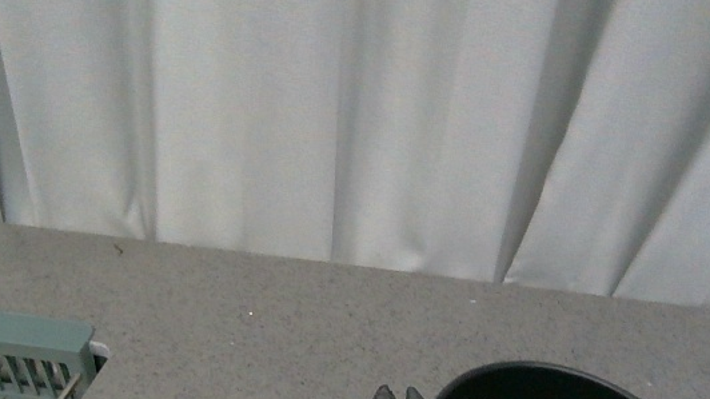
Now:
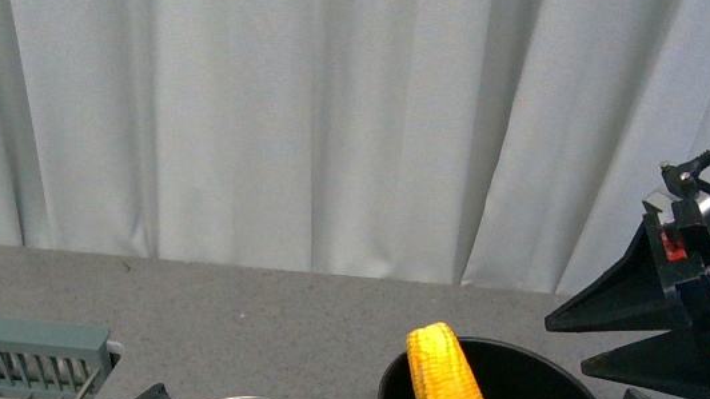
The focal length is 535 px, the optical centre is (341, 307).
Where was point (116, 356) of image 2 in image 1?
[101, 359]
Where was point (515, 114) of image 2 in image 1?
[590, 82]
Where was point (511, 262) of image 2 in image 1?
[565, 259]
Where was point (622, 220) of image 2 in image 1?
[703, 220]
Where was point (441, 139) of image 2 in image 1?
[495, 111]
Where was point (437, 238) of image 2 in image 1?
[480, 228]
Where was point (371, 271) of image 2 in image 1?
[401, 263]
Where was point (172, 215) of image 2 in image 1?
[172, 192]
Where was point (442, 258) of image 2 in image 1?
[484, 252]
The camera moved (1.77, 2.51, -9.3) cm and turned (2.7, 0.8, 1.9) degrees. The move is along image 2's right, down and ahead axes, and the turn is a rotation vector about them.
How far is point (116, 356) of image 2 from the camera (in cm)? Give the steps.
Same point in image 1: (101, 359)
Lens distortion: small
Without the rotation = (101, 359) rotated by (-2.7, -0.8, -1.9) degrees = (93, 393)
Disparity in y = 393 − 356 = 37 px
Pixels from centre = 393 − 307 = 86 px
Depth = (focal length × move down − pixels from centre × move ahead) ÷ disparity = (535 × 2.51 − 86 × (-9.3)) ÷ 37 = (1342.85 − (-799.8)) ÷ 37 = 2142.65 ÷ 37 = 57.9 cm
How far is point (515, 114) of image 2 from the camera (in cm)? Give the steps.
Same point in image 1: (590, 82)
Lens distortion: small
Without the rotation = (590, 82) rotated by (-2.7, -0.8, -1.9) degrees = (569, 105)
Disparity in x = 569 − 515 = 54 px
Pixels from centre = 569 − 341 = 228 px
Depth = (focal length × move right − pixels from centre × move ahead) ÷ disparity = (535 × 1.77 − 228 × (-9.3)) ÷ 54 = (946.95 − (-2120.4)) ÷ 54 = 3067.35 ÷ 54 = 56.8 cm
